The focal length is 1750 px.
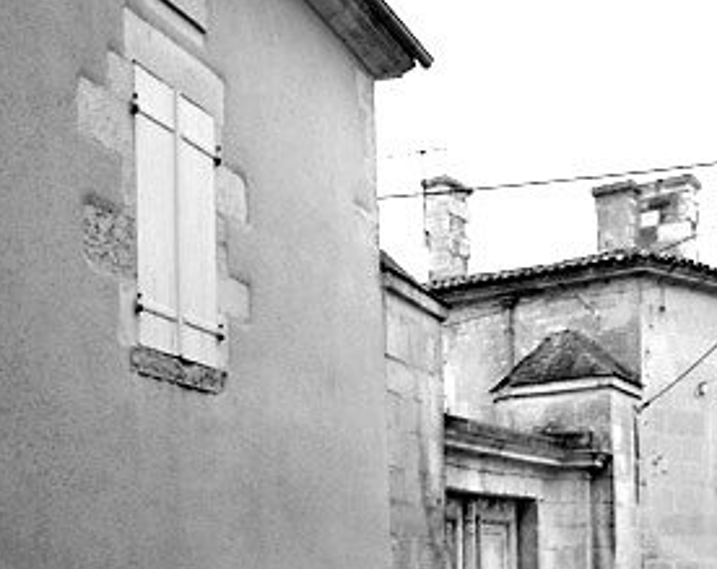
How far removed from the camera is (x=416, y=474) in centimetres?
1275

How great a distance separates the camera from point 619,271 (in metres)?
20.5

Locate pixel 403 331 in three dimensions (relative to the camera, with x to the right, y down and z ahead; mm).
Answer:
(326, 340, 12710)

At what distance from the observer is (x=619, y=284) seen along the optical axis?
2060cm

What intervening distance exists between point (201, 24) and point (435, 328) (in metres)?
4.35

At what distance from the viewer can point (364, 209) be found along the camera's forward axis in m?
12.1

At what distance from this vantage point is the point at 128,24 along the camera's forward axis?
8773mm

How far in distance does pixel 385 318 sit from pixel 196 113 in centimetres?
324

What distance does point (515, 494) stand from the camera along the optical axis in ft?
54.7

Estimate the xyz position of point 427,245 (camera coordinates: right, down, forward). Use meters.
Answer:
(0.90, -0.51, 23.25)

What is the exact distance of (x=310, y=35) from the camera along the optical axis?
1139 centimetres

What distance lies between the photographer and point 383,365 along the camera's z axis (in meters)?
12.2

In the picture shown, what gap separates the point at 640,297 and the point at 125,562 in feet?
42.6

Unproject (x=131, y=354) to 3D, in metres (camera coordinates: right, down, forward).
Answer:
(-1.11, 0.34, 8.51)

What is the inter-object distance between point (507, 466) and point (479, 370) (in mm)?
5070

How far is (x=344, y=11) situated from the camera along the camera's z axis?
1162 centimetres
